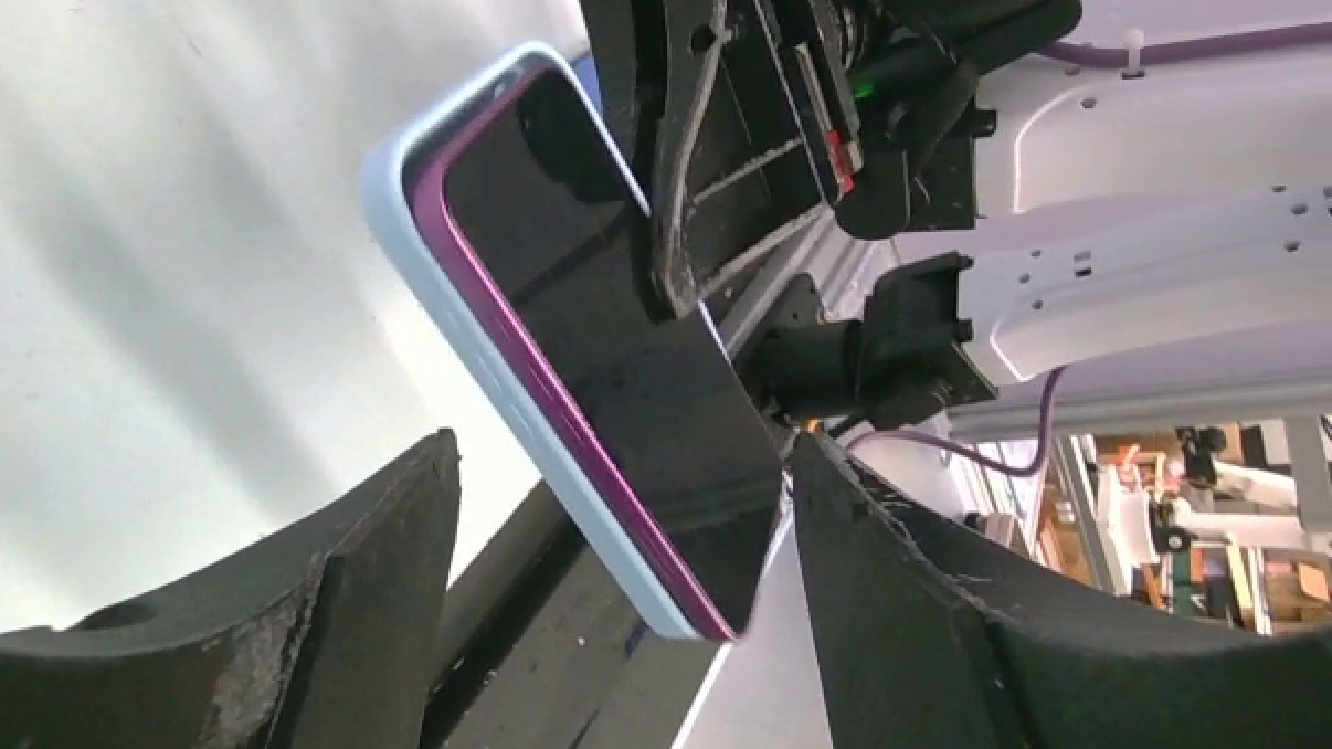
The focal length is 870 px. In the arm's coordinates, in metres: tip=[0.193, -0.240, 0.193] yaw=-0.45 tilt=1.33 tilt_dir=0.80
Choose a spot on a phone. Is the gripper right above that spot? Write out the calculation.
Phone: at (504, 204)
Spot straight below the gripper: (139, 517)
Offset right in the image ≈ 0.003 m
Offset up in the image ≈ 0.058 m
Image right, in the arm's axes = (cos(yaw), sin(yaw)) = (cos(-0.45), sin(-0.45)) = (0.900, -0.435)
Image up, in the arm's axes = (-sin(yaw), cos(yaw)) = (0.435, 0.900)
Move = offset right × image right + offset up × image up = 0.003 × (0.900, -0.435) + 0.058 × (0.435, 0.900) = (0.028, 0.051) m
Target = tip + move = (0.193, -0.240) + (0.028, 0.051) = (0.221, -0.189) m
Distance to move = √(0.028² + 0.051²) = 0.058 m
Lined up (within 0.02 m)? 0.058 ≥ 0.02, so no
